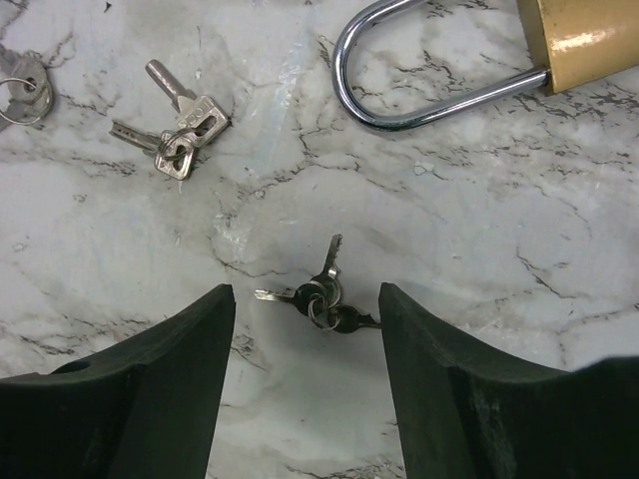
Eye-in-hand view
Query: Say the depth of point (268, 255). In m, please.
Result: approx. 0.170 m
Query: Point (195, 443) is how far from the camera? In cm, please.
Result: approx. 10.0 cm
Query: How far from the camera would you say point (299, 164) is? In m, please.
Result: approx. 0.160 m
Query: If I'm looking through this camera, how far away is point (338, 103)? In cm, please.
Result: approx. 15.3 cm
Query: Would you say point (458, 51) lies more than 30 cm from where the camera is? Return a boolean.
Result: false
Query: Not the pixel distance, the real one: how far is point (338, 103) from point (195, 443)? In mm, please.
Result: approx. 125 mm
